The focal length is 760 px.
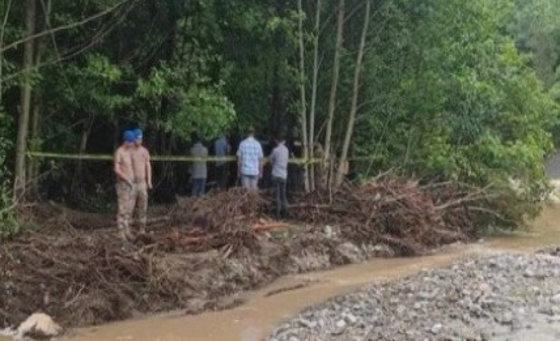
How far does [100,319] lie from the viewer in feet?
31.7

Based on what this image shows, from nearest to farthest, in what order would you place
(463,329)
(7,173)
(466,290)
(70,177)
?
1. (463,329)
2. (466,290)
3. (7,173)
4. (70,177)

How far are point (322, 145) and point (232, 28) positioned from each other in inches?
157

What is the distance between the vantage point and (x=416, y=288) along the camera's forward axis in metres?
10.7

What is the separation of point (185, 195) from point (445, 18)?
25.5ft

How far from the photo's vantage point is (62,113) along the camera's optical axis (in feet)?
56.2

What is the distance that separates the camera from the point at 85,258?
10236 millimetres

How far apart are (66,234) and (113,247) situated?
6.80ft

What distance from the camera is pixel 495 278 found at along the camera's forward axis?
11.2 m

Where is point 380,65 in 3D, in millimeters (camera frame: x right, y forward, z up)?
(2452, 18677, 2546)

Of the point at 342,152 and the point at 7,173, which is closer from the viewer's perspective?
the point at 7,173

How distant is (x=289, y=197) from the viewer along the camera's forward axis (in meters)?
17.5

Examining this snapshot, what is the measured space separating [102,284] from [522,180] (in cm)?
1196

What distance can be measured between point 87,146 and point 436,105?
863 cm

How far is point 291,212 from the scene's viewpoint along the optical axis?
640 inches

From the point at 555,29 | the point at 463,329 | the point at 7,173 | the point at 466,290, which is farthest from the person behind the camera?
the point at 555,29

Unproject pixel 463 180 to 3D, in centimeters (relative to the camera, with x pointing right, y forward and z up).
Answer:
(452, 1853, -26)

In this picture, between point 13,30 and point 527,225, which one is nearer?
point 13,30

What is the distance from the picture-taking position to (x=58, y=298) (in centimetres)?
971

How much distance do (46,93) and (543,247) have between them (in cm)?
1072

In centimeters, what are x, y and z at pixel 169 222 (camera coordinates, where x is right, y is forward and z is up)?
(-205, 1419, -98)

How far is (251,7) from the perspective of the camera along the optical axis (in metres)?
17.3

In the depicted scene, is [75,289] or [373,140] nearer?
[75,289]
